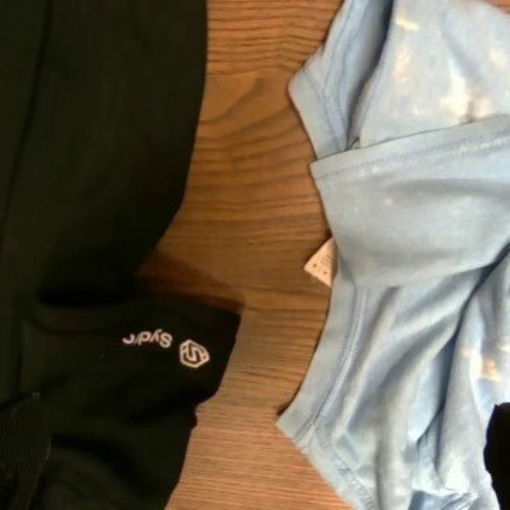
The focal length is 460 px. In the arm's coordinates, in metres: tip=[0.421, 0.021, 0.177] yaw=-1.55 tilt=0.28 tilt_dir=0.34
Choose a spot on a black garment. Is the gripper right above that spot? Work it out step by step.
Black garment: pixel (9, 108)
Where the gripper would land: (298, 256)
Gap right in the picture ≈ -0.165 m
Gap up in the picture ≈ 0.083 m
Picture right, in the arm's axes = (cos(yaw), sin(yaw)) = (cos(-1.55), sin(-1.55)) = (0.021, -1.000)
Picture up, in the arm's axes = (-sin(yaw), cos(yaw)) = (1.000, 0.021)
Move = gap right × picture right + gap up × picture up = -0.165 × (0.021, -1.000) + 0.083 × (1.000, 0.021) = (0.080, 0.167) m
Target = tip + move = (0.421, 0.021) + (0.080, 0.167) = (0.501, 0.188) m
Length of the move = √(0.080² + 0.167²) = 0.185 m
Lined up (within 0.02 m)? 0.185 ≥ 0.02, so no
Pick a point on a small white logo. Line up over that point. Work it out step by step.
Small white logo: pixel (194, 354)
Where the gripper would land: (298, 256)
Gap right in the picture ≈ -0.061 m
Gap up in the picture ≈ -0.061 m
Picture right, in the arm's axes = (cos(yaw), sin(yaw)) = (cos(-1.55), sin(-1.55)) = (0.021, -1.000)
Picture up, in the arm's axes = (-sin(yaw), cos(yaw)) = (1.000, 0.021)
Move = gap right × picture right + gap up × picture up = -0.061 × (0.021, -1.000) + (-0.061) × (1.000, 0.021) = (-0.062, 0.060) m
Target = tip + move = (0.421, 0.021) + (-0.062, 0.060) = (0.359, 0.081) m
Length of the move = √((-0.062)² + 0.060²) = 0.086 m
Lined up already (within 0.02 m)? 0.086 ≥ 0.02, so no
